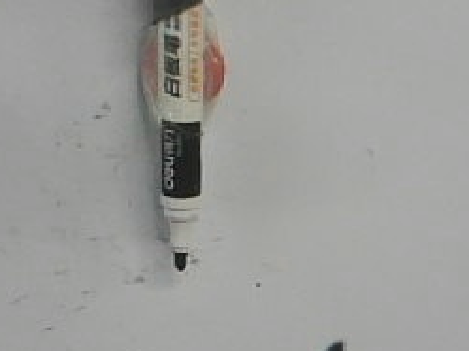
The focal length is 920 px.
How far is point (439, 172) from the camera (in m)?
0.359
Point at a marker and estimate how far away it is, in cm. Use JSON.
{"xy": [183, 57], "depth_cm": 31.2}
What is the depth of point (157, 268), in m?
0.365
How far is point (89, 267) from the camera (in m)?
0.363
